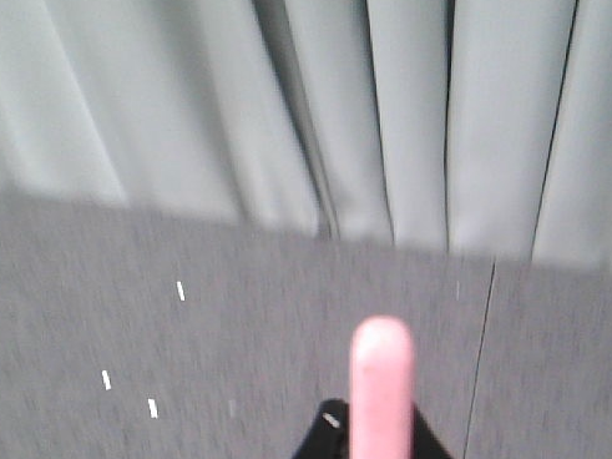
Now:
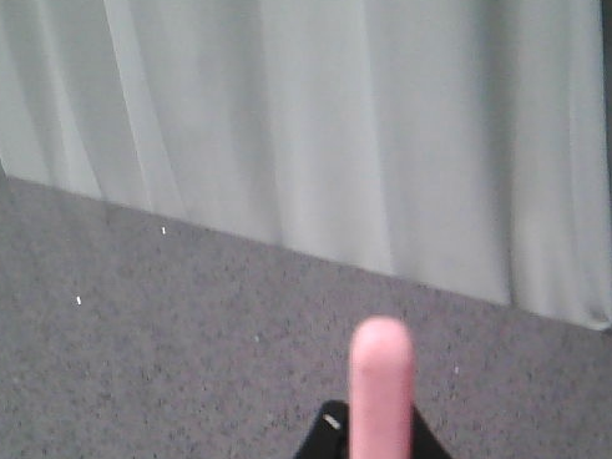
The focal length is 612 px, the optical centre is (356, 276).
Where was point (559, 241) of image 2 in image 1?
[264, 153]
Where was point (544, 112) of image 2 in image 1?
[214, 33]
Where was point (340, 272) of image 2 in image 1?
[79, 207]
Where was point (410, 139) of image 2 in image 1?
[106, 67]
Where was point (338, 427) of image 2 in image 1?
on the gripper
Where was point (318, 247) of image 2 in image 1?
[55, 185]
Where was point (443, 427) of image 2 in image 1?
[163, 336]
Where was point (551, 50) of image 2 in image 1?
out of view
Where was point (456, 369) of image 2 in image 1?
[183, 283]
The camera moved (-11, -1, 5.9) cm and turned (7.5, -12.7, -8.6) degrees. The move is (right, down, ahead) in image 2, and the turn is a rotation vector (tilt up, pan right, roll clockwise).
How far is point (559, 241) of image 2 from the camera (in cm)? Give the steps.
Same point in image 1: (264, 153)
Lens distortion: small
With the camera's turn undone = (264, 153) rotated by (-7.5, 12.7, 8.6) degrees = (414, 233)
Shift in x = 414 − 559 = -145 px
Pixels from centre = 414 − 356 = 58 px
Depth = (focal length × move right − pixels from centre × move ahead) / shift = (612 × (-11) − 58 × 5.9) / (-145) = (-6732 − 342.2) / (-145) = -7074.2 / (-145) = 48.8 cm
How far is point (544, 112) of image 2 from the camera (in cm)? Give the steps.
Same point in image 1: (214, 33)
Lens distortion: small
With the camera's turn undone = (214, 33) rotated by (-7.5, 12.7, 8.6) degrees = (384, 118)
Shift in x = 384 − 544 = -160 px
Pixels from centre = 384 − 356 = 28 px
Depth = (focal length × move right − pixels from centre × move ahead) / shift = (612 × (-11) − 28 × 5.9) / (-160) = (-6732 − 165.2) / (-160) = -6897.2 / (-160) = 43.1 cm
